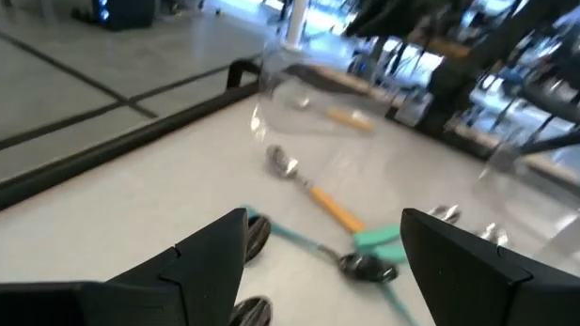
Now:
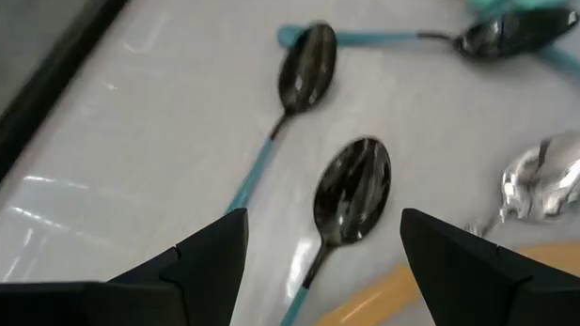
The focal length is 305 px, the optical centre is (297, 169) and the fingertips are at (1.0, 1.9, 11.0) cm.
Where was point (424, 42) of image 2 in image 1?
[320, 252]
